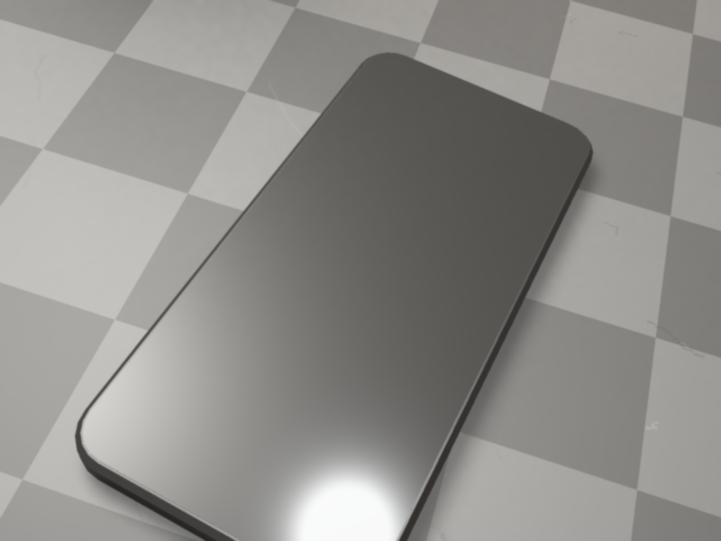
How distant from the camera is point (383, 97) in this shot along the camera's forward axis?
0.857 ft

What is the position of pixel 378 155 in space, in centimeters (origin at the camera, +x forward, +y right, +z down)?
(24.7, 0.5, -3.3)

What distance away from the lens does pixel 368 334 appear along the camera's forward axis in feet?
0.696

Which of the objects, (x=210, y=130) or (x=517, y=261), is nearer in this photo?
(x=517, y=261)

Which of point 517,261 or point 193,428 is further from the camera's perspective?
point 517,261

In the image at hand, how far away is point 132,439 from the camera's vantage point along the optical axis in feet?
0.626

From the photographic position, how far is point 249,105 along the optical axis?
26.5cm

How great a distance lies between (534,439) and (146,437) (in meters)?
0.091

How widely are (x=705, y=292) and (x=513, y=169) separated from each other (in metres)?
0.063

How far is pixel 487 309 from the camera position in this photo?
22.0 centimetres

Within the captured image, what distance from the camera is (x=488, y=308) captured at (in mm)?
220

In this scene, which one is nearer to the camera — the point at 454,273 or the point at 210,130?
the point at 454,273

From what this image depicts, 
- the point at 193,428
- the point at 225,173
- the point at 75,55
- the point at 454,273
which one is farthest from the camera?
the point at 75,55

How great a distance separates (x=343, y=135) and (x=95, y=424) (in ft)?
0.355

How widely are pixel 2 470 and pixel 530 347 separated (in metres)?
0.130

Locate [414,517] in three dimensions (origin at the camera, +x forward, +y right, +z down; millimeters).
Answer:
(188, 12, 54)

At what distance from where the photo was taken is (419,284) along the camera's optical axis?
0.222 m

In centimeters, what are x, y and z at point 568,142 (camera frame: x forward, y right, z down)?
(25.8, 6.2, -3.8)

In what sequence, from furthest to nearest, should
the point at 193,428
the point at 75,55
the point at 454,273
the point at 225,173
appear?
the point at 75,55 → the point at 225,173 → the point at 454,273 → the point at 193,428

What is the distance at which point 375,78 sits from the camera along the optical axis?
26.6 centimetres

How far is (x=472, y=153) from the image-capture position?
0.251 m

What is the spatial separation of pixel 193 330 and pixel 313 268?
3.5 centimetres

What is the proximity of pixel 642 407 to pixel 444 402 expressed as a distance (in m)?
0.053
